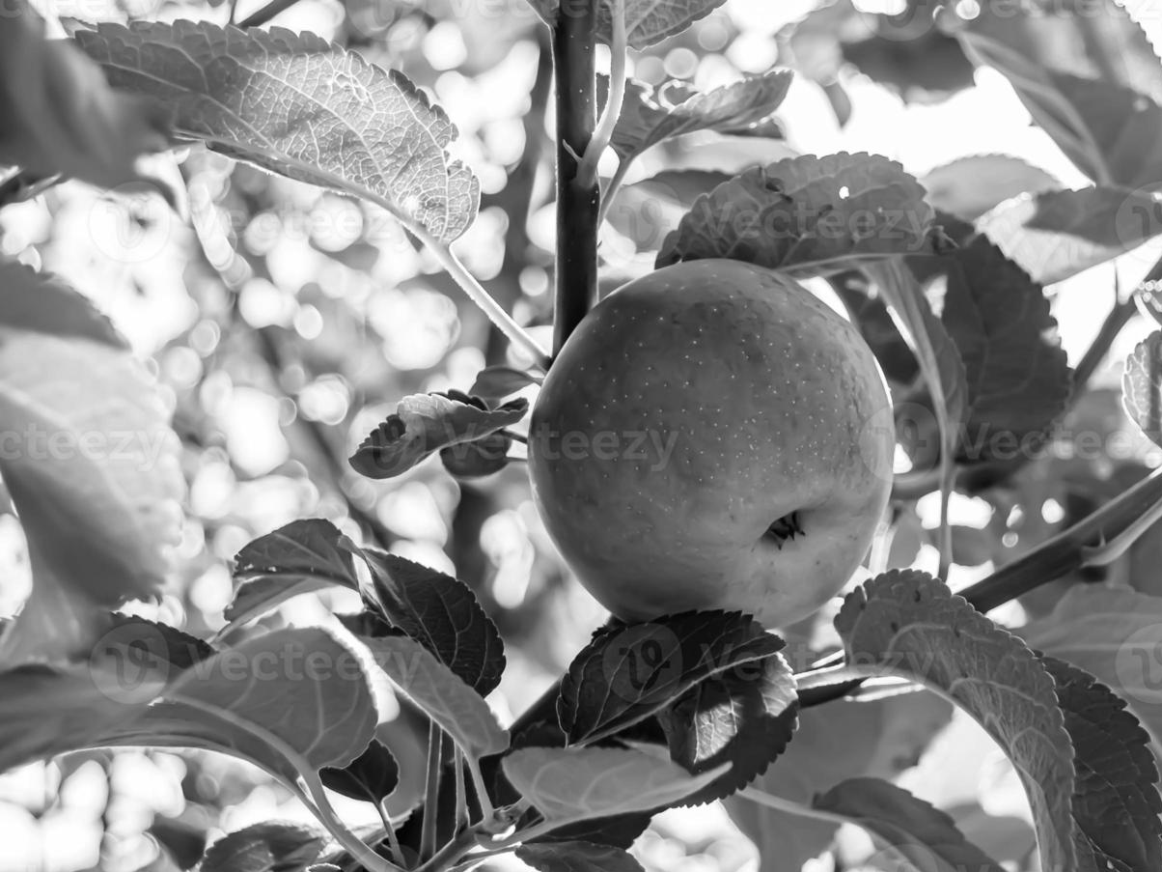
* **longest side of the serrated leaf located at 298,114:** 8.4 cm
* **distance from the serrated leaf located at 298,114 to the curled leaf located at 430,430:** 7.1 cm
* **required jaw opening for the apple located at 712,444:** 7.3 cm
* **greater camera distance (the thin twig located at 1156,268, the serrated leaf located at 298,114):** The thin twig
* **line length the apple located at 712,444 to the thin twig located at 1156,268:** 18.6 cm
